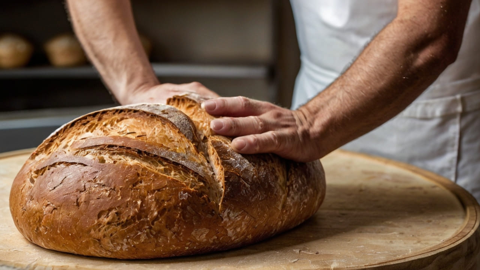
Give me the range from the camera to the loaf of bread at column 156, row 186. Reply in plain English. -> The estimated depth of the loaf of bread at column 156, row 186 from the camera is 90.4 centimetres.
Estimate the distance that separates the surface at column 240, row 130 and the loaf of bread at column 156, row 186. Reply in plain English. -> A straight line from the surface at column 240, row 130 to the loaf of bread at column 156, row 186 would be 14.6 centimetres long.
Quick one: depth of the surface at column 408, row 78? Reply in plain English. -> From the viewpoint of this photo, the surface at column 408, row 78 is 102.8 centimetres away.
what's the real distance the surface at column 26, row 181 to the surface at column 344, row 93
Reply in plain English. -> The distance separating the surface at column 26, row 181 and the surface at column 344, row 93 is roughly 43.3 centimetres.
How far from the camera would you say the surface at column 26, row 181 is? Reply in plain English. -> In this image, the depth of the surface at column 26, row 181 is roughly 96.0 centimetres.
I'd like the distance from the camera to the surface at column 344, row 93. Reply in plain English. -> The depth at the surface at column 344, row 93 is 103.3 centimetres.
